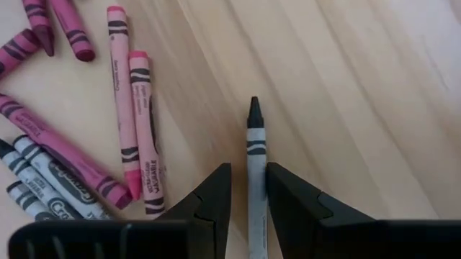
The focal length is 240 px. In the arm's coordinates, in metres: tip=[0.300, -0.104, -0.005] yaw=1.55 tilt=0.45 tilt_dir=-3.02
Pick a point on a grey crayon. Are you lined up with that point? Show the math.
Grey crayon: pixel (69, 186)
Going straight down, the gripper lands at: (251, 170)
Offset right in the picture ~ -0.084 m
Offset up in the picture ~ -0.008 m
Picture right, in the arm's axes = (cos(yaw), sin(yaw)) = (cos(1.55), sin(1.55)) = (0.021, 1.000)
Picture up, in the arm's axes = (-sin(yaw), cos(yaw)) = (-1.000, 0.021)
Move = offset right * picture right + offset up * picture up = -0.084 * (0.021, 1.000) + (-0.008) * (-1.000, 0.021) = (0.006, -0.084) m
Goal = tip + move = (0.300, -0.104) + (0.006, -0.084) = (0.306, -0.188) m
Distance to move = sqrt(0.006**2 + (-0.084)**2) = 0.084 m
Lined up (within 0.02 m)? 0.084 >= 0.02, so no
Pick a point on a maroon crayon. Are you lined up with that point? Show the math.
Maroon crayon: pixel (44, 37)
Going straight down, the gripper lands at: (251, 170)
Offset right in the picture ~ -0.101 m
Offset up in the picture ~ 0.065 m
Picture right, in the arm's axes = (cos(yaw), sin(yaw)) = (cos(1.55), sin(1.55)) = (0.021, 1.000)
Picture up, in the arm's axes = (-sin(yaw), cos(yaw)) = (-1.000, 0.021)
Move = offset right * picture right + offset up * picture up = -0.101 * (0.021, 1.000) + 0.065 * (-1.000, 0.021) = (-0.067, -0.100) m
Goal = tip + move = (0.300, -0.104) + (-0.067, -0.100) = (0.233, -0.204) m
Distance to move = sqrt((-0.067)**2 + (-0.100)**2) = 0.120 m
Lined up (within 0.02 m)? 0.120 >= 0.02, so no
